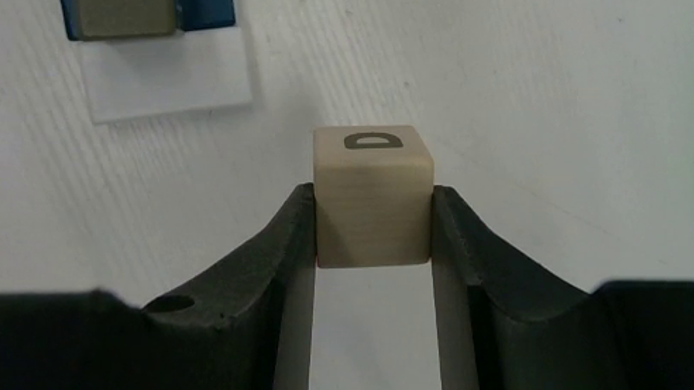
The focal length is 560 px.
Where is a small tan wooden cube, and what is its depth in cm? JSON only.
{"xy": [371, 170], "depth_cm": 13.0}
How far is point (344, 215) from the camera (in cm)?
13.2
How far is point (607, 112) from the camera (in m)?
0.261
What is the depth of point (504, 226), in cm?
25.5
